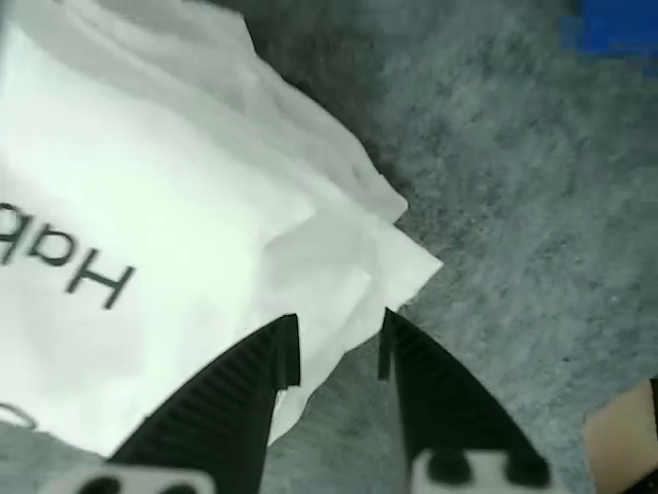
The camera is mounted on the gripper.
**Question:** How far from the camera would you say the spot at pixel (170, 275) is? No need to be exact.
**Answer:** 7 in

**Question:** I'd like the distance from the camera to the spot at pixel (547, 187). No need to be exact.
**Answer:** 7 in

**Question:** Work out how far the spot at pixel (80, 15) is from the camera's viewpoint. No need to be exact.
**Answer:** 6 in

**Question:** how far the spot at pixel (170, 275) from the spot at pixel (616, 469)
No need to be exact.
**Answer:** 9 in

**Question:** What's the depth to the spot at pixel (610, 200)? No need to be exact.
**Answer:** 7 in

